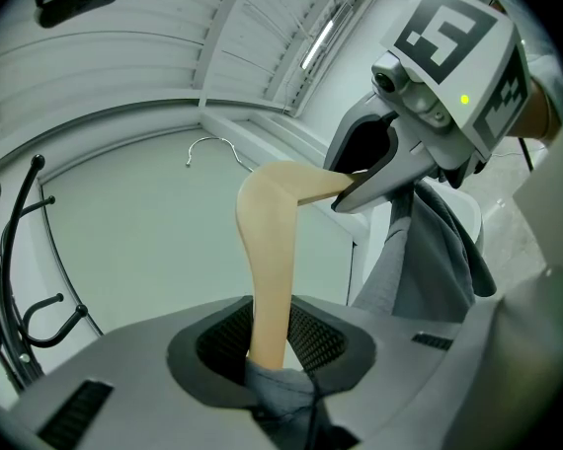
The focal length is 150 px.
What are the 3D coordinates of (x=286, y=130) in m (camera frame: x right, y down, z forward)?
(0.104, -1.467, 2.088)

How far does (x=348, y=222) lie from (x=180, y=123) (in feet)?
6.542

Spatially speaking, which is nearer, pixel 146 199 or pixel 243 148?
pixel 146 199

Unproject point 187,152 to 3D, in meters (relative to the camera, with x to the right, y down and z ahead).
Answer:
(-0.792, -0.622, 1.044)

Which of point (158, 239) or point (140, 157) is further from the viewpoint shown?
point (140, 157)

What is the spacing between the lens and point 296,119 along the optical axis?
3.509m

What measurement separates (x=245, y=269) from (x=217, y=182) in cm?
67.7

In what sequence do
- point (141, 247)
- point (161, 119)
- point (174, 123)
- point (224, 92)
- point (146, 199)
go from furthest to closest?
point (224, 92), point (174, 123), point (161, 119), point (146, 199), point (141, 247)

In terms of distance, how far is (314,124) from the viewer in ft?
12.075

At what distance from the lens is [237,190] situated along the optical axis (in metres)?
1.051

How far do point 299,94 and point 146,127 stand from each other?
4158 mm

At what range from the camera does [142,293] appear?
1.398ft

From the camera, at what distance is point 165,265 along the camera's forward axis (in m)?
0.540

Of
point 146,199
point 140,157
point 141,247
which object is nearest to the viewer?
point 141,247

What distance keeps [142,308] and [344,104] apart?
4.978 metres

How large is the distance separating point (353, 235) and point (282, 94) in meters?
3.597

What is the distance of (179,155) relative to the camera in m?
0.976

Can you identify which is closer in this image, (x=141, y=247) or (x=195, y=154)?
(x=141, y=247)

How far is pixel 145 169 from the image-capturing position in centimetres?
74.6

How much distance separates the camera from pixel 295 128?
272.9cm

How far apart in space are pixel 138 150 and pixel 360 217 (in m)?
2.060

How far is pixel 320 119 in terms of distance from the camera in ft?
11.697

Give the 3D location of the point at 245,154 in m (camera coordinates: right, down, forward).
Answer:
(-0.361, -0.727, 1.406)
